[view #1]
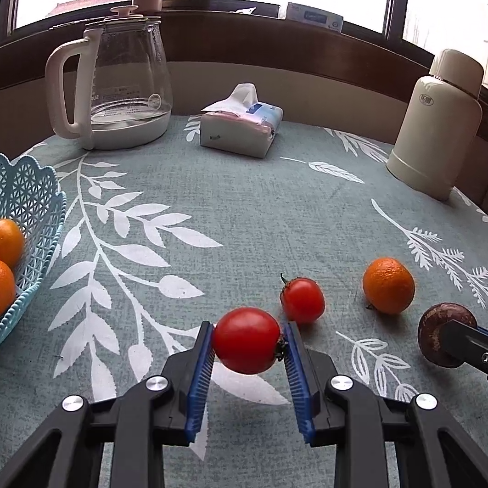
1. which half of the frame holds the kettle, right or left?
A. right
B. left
B
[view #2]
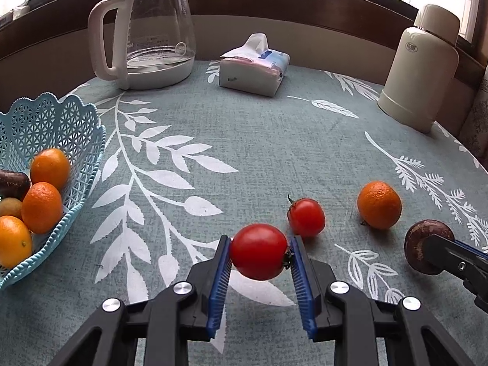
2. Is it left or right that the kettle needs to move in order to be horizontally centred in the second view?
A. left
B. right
B
